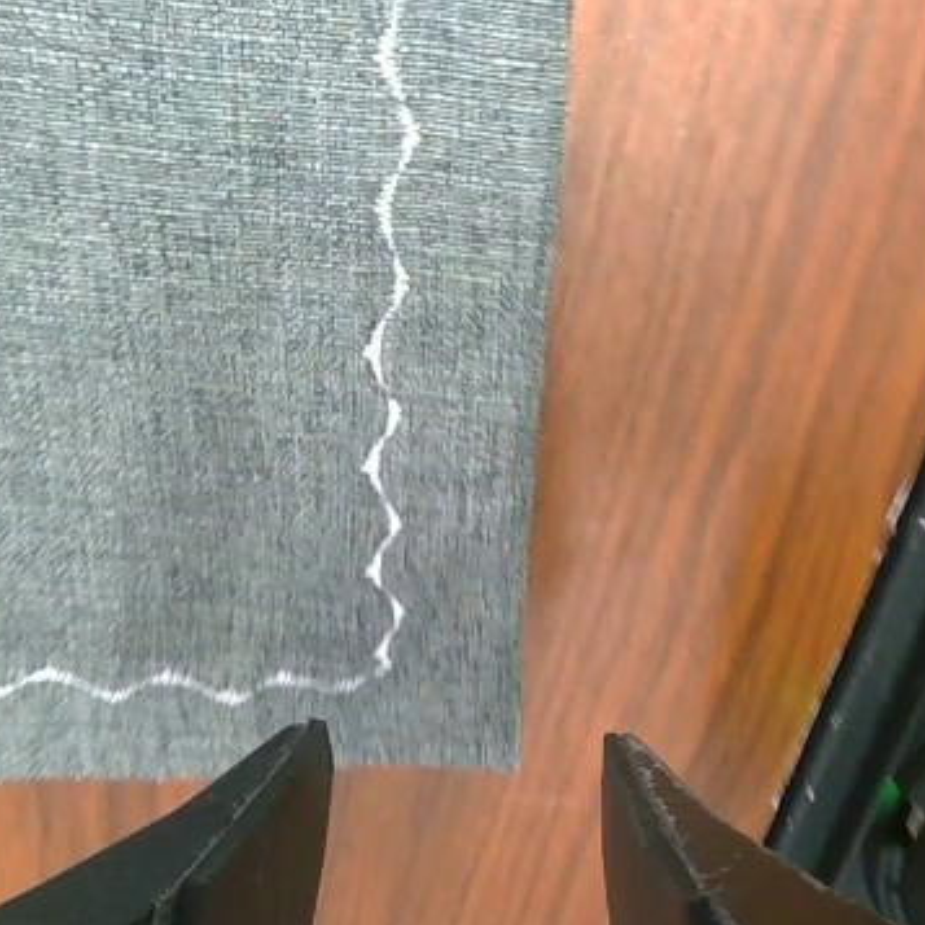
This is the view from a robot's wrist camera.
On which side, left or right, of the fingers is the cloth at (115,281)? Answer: left
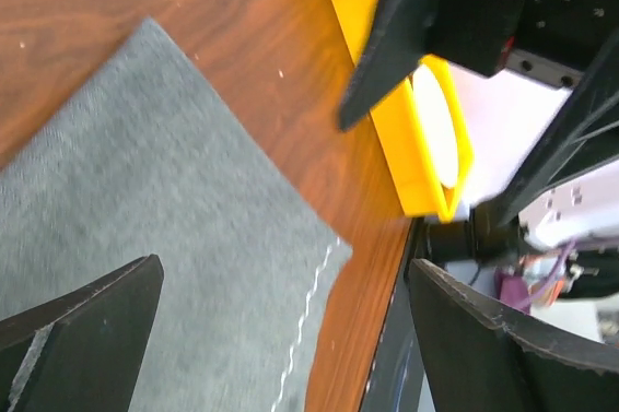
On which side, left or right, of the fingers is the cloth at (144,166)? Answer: left
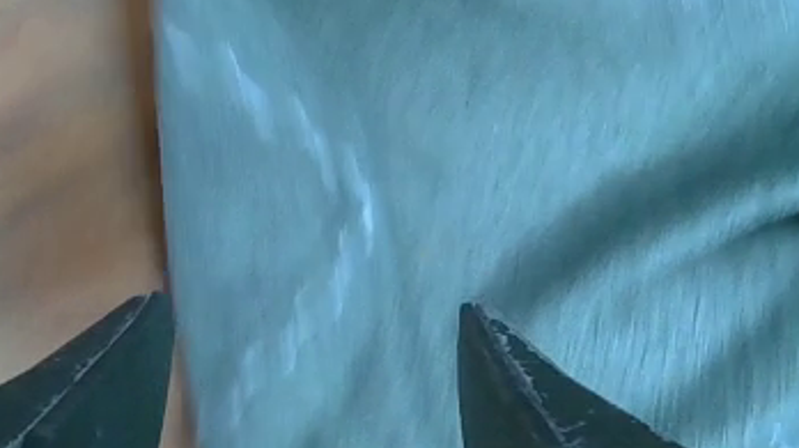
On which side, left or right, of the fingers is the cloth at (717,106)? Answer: right
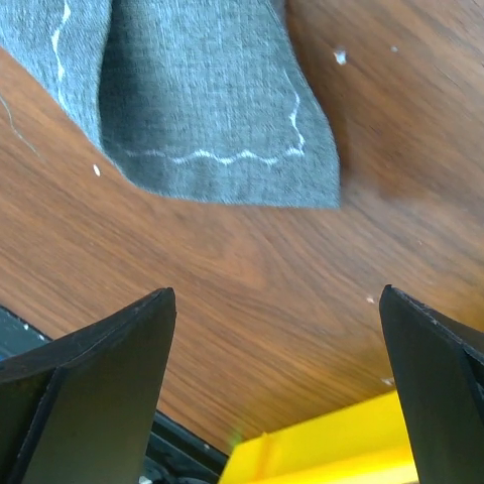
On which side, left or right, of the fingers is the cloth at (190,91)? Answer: left
